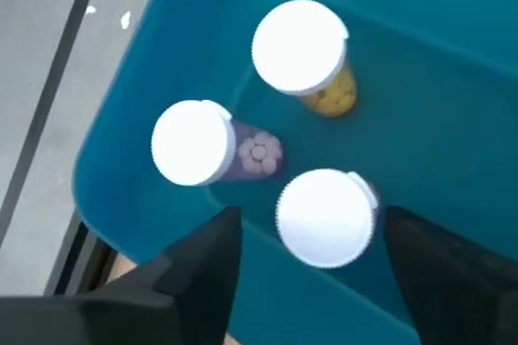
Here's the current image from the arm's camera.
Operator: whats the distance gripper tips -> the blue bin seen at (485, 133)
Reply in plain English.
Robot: From the fingertips, the distance to the blue bin comes to 3.2 inches.
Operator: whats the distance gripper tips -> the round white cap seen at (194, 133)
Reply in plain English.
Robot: From the fingertips, the distance to the round white cap seen at (194, 133) comes to 1.8 inches.
